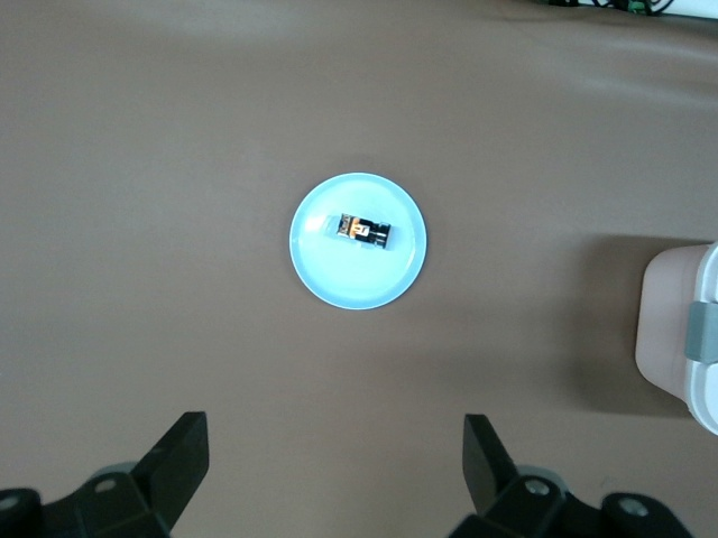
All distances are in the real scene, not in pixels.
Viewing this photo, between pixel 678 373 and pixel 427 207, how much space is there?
0.365 metres

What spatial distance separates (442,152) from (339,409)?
0.389 metres

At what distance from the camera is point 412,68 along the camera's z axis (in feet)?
1.955

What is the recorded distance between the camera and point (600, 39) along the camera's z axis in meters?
0.595

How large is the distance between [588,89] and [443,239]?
0.290 m

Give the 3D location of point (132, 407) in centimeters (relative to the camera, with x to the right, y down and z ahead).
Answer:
(-32.7, 19.1, 61.4)

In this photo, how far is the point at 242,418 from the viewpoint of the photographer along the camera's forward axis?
61.7 cm

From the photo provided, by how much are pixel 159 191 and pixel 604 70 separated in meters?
0.639

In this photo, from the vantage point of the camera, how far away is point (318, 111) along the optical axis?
1.960ft

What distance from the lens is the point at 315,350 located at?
61.3 cm

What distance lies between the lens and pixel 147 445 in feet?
2.024

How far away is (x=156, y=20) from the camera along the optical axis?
58.8cm

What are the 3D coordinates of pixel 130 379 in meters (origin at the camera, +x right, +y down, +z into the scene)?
(-0.329, 0.150, 0.612)

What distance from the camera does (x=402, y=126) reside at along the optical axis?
600 mm

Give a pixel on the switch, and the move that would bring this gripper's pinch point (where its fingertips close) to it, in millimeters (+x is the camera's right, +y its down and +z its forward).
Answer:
(361, 230), offset (9, -120, 412)
